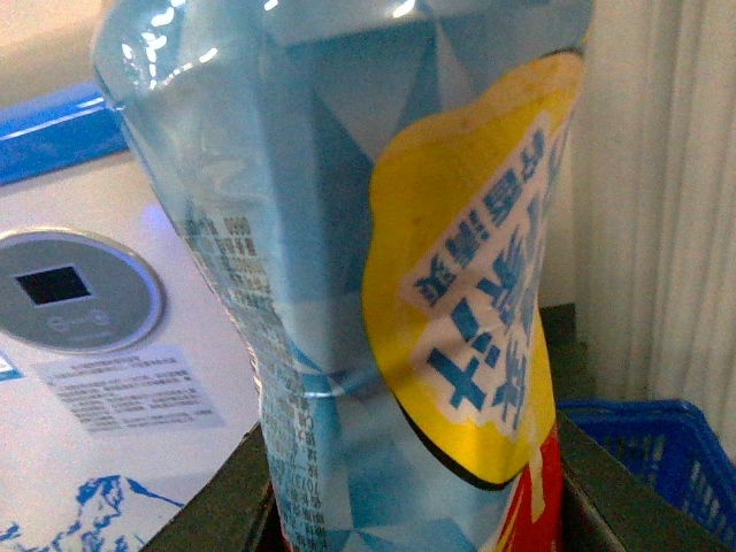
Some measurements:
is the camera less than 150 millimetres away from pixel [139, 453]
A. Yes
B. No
B

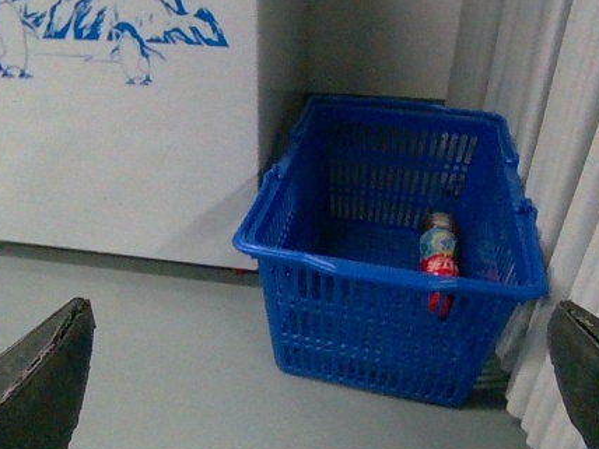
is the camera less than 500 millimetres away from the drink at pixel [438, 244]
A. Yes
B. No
B

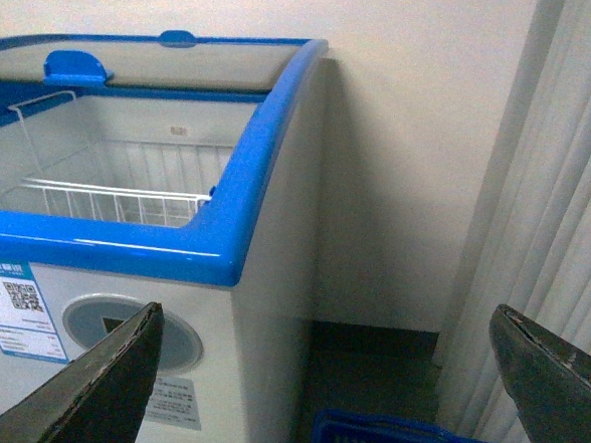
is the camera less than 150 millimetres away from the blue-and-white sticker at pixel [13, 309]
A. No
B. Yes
A

